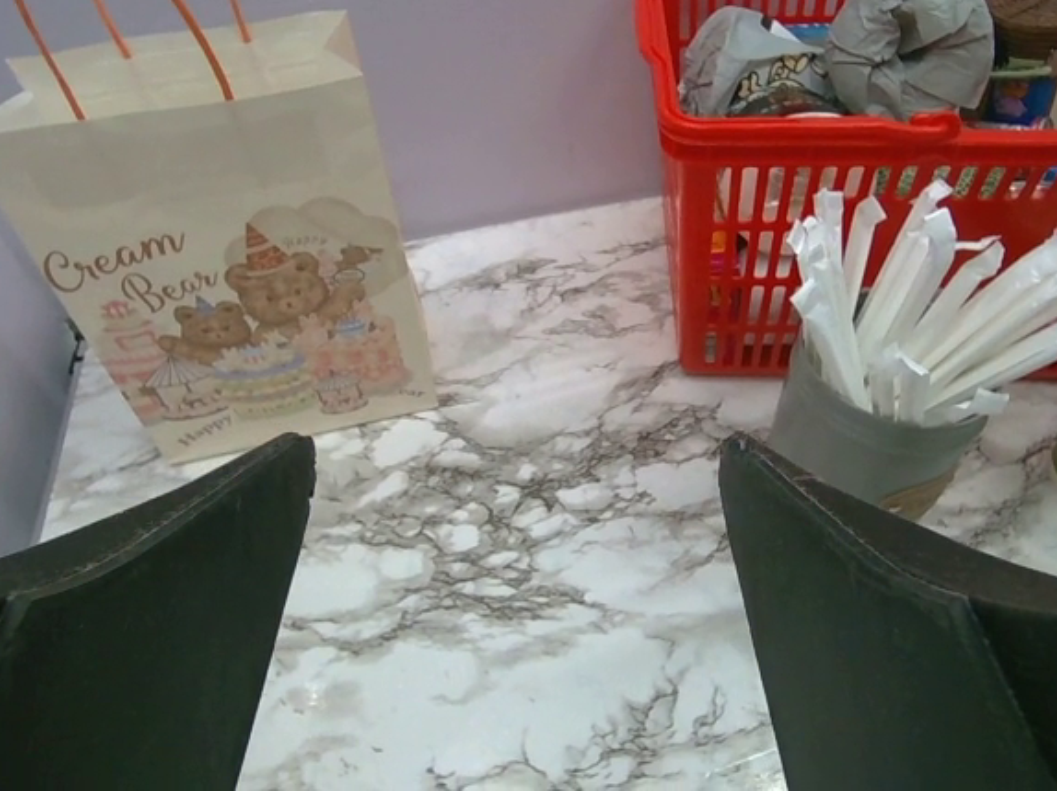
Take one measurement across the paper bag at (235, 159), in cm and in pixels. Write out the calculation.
True size ≈ 20.8 cm
Endpoints: (7, 215), (375, 125)
Apparent size = √((375 − 7)² + (215 − 125)²) = 379 px
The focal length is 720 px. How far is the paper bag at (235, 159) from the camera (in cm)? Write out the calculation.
Depth = focal length × true size / apparent size = 720 × 20.8 / 379 = 39.5 cm
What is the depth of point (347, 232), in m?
0.452
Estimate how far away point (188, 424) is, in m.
0.529
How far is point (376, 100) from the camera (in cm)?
64.4
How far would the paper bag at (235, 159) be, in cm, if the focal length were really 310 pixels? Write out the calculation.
Depth = focal length × true size / apparent size = 310 × 20.8 / 379 = 17.0 cm
